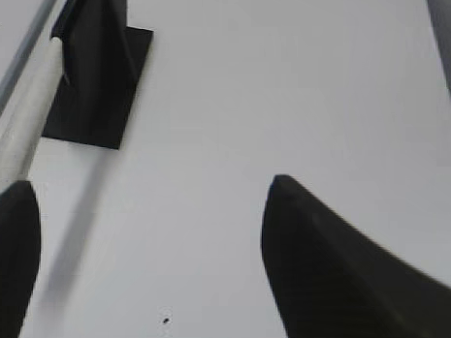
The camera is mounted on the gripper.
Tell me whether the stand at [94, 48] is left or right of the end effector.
Left

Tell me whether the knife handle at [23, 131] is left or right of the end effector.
Left

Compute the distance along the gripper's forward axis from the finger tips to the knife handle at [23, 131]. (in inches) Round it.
About 6 inches

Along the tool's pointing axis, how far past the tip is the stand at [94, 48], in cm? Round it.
About 27 centimeters

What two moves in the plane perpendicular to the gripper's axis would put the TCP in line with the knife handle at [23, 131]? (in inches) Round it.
Left by 3 inches and down by 2 inches

